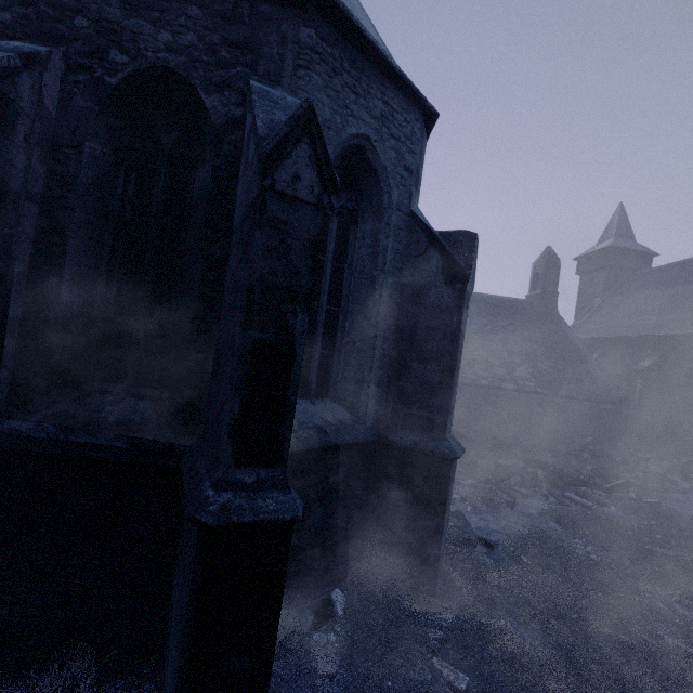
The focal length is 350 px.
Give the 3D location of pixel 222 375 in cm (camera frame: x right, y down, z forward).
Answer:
(-106, 25, 297)

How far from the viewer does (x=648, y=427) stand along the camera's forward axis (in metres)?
20.8

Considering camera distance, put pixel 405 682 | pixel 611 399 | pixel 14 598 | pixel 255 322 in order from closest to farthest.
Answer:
pixel 255 322 < pixel 14 598 < pixel 405 682 < pixel 611 399

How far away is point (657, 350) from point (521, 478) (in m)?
17.8

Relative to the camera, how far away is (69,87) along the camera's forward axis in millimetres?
3715

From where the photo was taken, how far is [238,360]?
2500 mm

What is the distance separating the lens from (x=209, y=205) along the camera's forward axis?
151 inches

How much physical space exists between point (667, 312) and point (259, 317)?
28602 mm

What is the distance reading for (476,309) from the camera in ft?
76.9

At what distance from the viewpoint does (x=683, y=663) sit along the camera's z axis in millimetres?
4184

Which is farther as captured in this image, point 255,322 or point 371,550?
point 371,550

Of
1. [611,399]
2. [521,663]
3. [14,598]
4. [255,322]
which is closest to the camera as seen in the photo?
[255,322]

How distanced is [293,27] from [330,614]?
23.3 ft

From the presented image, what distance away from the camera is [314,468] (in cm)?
424

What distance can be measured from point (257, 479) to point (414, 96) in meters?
5.66

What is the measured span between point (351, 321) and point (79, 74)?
415cm

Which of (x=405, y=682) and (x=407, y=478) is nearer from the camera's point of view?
(x=405, y=682)

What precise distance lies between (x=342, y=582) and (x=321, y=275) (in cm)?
420

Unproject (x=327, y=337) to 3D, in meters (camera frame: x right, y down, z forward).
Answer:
(-0.28, -0.14, 5.12)

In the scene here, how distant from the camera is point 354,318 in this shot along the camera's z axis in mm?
5164

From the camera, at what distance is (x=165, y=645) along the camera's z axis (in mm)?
3150

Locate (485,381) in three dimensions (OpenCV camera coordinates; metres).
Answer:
(7.38, 1.87, 18.38)

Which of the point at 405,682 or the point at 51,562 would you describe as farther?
the point at 405,682
